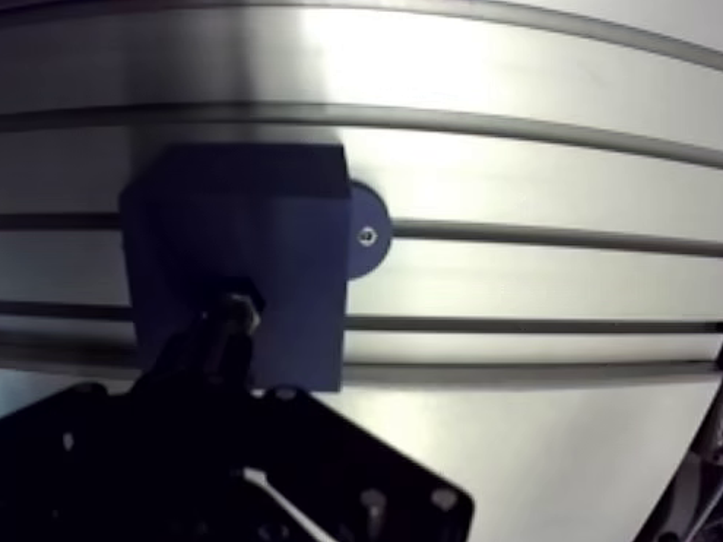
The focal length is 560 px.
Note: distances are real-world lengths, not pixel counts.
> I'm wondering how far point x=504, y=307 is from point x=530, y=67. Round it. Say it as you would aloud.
Five inches.
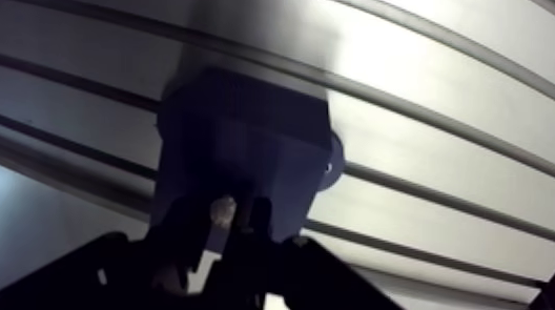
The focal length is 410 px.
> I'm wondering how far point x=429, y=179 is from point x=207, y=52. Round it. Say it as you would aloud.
Six inches.
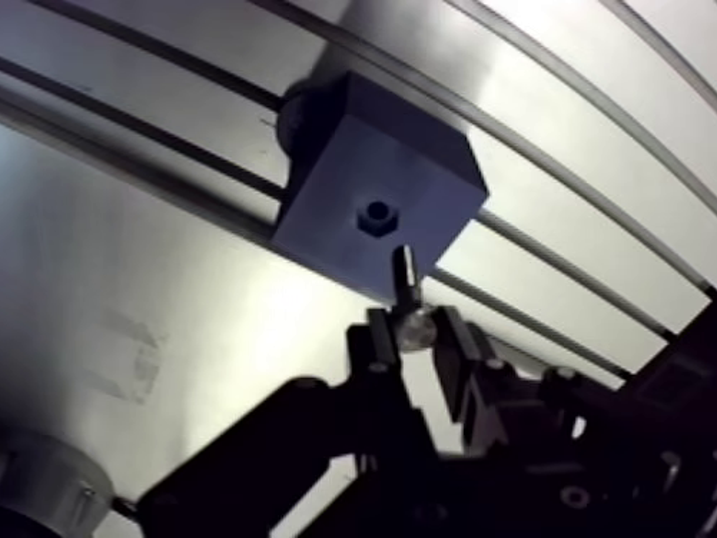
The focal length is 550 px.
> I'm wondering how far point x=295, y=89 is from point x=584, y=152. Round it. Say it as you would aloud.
Seven inches.
